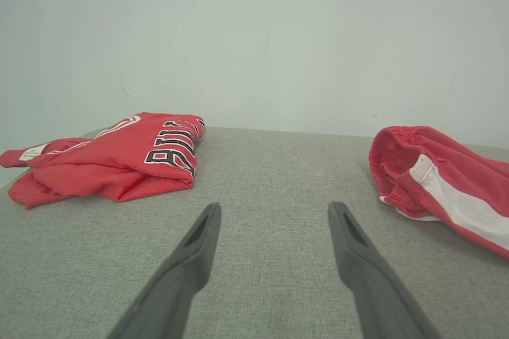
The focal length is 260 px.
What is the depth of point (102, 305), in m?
0.187
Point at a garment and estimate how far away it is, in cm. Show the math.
Pixel: (131, 164)
Endpoints: (18, 180), (193, 144)
Size in pixels = √((193 - 18)² + (180 - 144)²) = 179 px
Physical size ≈ 20.0 cm
Depth = focal length · physical size / size in pixels = 260 · 20.0 / 179 = 29.1 cm
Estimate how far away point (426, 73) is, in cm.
58.8
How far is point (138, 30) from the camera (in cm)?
54.5
